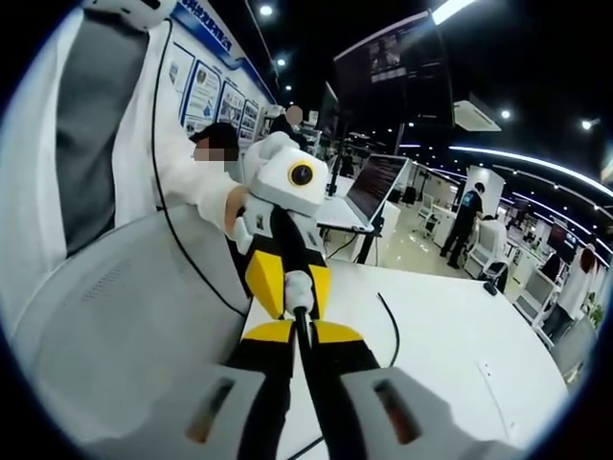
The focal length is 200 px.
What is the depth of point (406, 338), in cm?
38.5
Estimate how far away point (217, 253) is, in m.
0.335
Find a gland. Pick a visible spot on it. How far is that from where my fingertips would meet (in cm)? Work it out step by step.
Where the fingertips would meet: at (312, 323), depth ≈ 12.5 cm
Gland: at (298, 288), depth ≈ 12.7 cm
Forward = object depth − fingertip depth = 12.7 − 12.5 = 0.2 cm
Right of the fingertips ≈ -0.9 cm
Down from the fingertips ≈ -2.4 cm
Straight-line distance = √(forward² + right² + down²) = √(0.2² + (-0.9)² + (-2.4)²) = 2.6 cm
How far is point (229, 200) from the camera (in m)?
0.256
